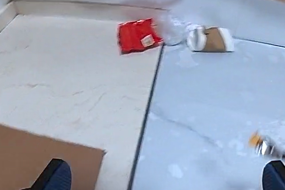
From this vantage point, how far off is the tipped brown paper cup at (212, 39)? Answer: 53.4 cm, roughly.
The red foil packet at (138, 35) width? Answer: Close to 8.2 cm.
